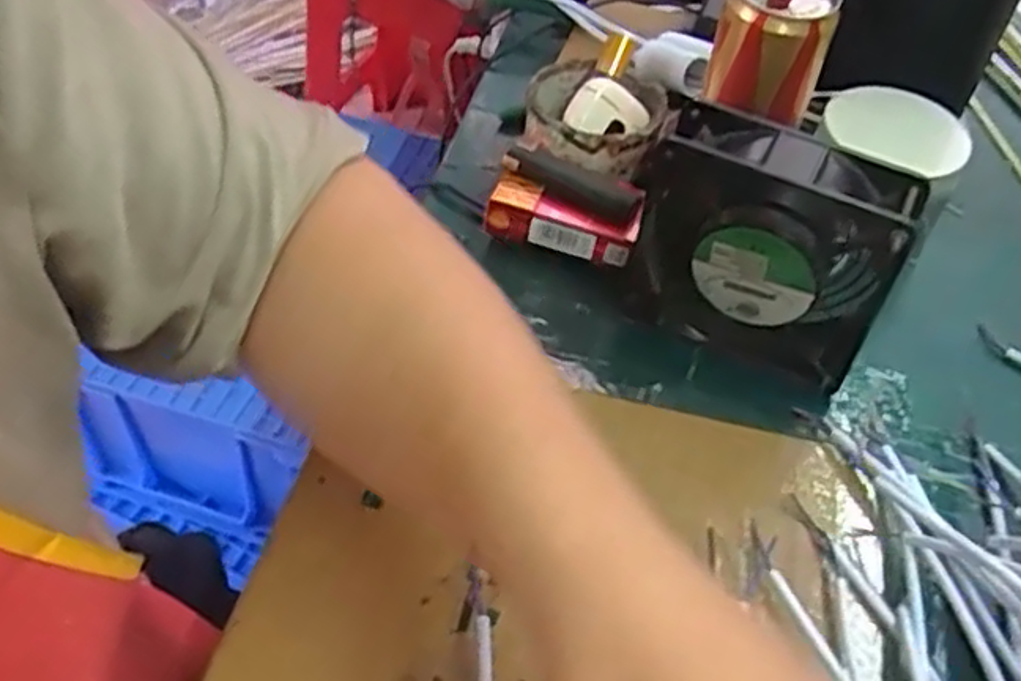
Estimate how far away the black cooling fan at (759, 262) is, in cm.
46.5
